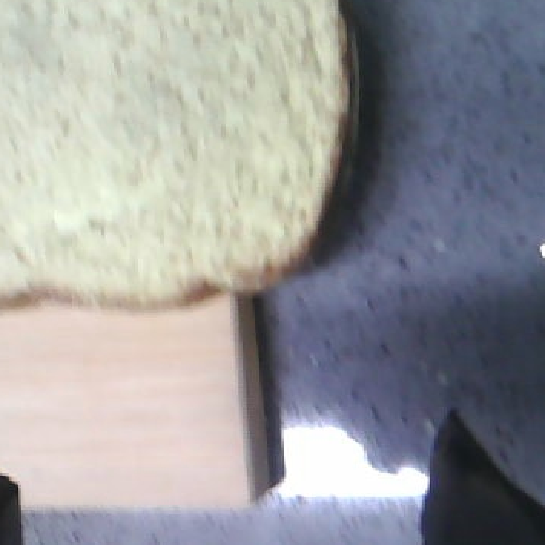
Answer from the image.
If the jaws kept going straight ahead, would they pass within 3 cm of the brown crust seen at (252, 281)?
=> yes
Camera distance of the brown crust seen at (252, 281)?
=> 20.4 cm
